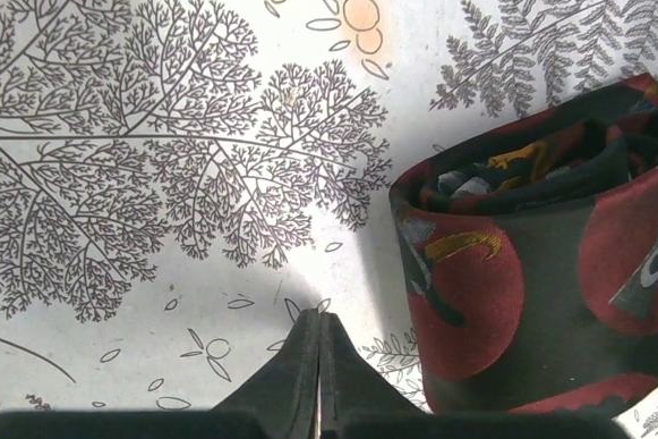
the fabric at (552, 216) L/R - Right.
